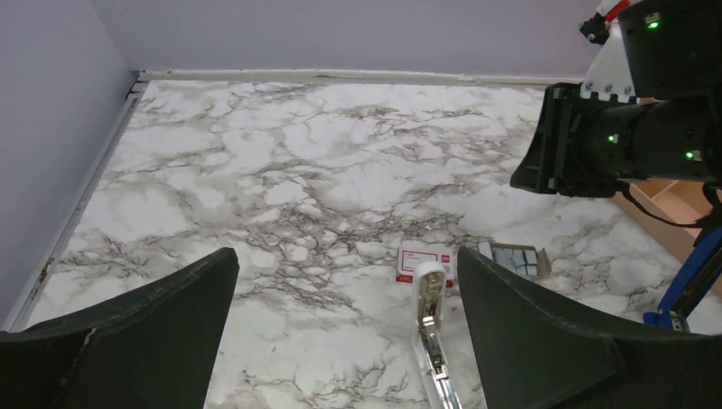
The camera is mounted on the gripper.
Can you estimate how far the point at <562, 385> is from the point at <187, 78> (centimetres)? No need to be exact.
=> 73
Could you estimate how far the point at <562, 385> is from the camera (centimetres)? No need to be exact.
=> 7
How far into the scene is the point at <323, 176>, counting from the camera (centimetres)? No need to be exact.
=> 53
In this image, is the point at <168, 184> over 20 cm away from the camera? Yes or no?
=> yes
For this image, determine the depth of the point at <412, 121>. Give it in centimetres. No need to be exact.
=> 61
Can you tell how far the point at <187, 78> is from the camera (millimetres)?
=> 656
